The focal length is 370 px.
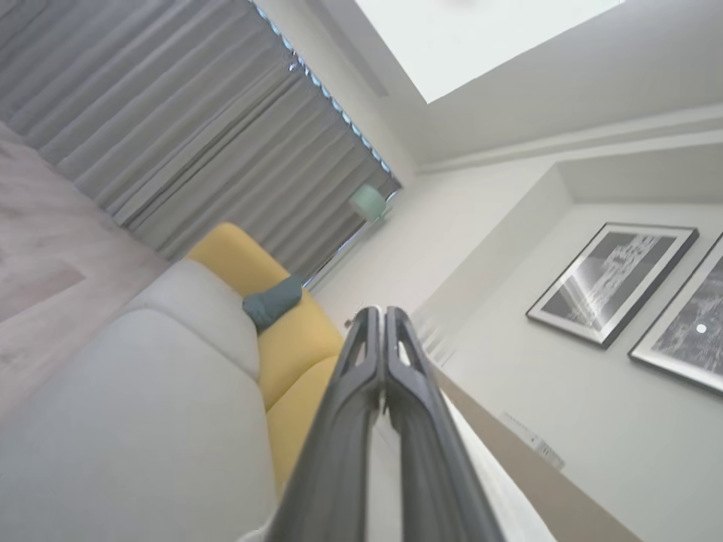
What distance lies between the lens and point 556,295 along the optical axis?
1630mm

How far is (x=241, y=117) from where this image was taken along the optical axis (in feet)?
10.913

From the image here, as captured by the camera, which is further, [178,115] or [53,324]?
[178,115]

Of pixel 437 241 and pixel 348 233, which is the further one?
pixel 348 233

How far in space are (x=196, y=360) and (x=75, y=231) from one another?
1703mm

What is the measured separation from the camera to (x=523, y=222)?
1.996 meters

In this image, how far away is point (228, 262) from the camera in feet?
8.385

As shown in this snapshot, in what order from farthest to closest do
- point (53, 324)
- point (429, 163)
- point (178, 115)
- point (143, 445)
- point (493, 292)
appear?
point (429, 163) → point (178, 115) → point (493, 292) → point (53, 324) → point (143, 445)

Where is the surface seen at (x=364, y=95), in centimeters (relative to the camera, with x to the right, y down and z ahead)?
(2.9, -168.8, 360.1)

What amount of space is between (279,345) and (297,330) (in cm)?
11.9

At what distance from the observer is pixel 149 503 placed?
22.46 inches

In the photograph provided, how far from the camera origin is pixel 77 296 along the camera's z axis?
1.691 meters

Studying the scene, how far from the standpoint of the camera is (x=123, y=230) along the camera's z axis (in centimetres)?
302.6

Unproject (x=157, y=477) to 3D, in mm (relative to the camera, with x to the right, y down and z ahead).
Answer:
(-358, 363, 633)

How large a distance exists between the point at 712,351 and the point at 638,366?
0.212 metres

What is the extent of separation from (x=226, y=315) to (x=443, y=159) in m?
2.422

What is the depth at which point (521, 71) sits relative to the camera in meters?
2.040
